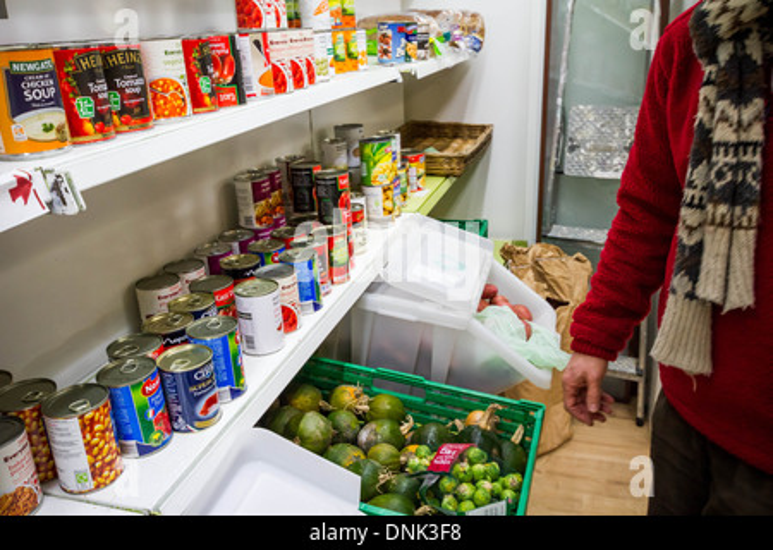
pixel column 435, row 341 camera depth: 1.76 m
the green plastic crate near column 433, row 406 distance from the brown sack near column 564, row 301: 0.82 m
distance from camera to pixel column 272, row 4: 1.45 m
